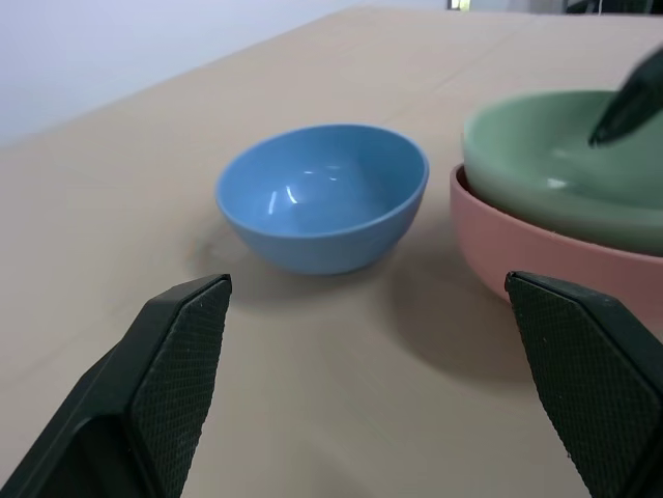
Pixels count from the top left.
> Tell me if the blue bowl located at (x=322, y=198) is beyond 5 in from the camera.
yes
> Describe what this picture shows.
A blue bowl sits on a pale tabletop between two black gripper fingers, with a green bowl resting in a pink one to the right.
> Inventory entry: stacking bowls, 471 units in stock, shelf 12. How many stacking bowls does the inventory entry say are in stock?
The entry lists 471 units in stock.
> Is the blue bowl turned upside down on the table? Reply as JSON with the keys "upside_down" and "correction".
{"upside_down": false, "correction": "The blue bowl is upright, with its open side facing up."}
